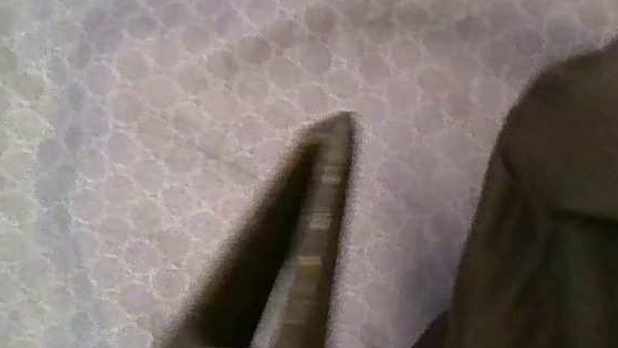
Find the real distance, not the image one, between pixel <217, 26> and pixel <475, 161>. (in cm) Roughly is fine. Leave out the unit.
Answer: 7
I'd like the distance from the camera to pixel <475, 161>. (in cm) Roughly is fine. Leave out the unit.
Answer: 16
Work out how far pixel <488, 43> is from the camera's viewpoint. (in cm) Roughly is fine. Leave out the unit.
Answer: 16
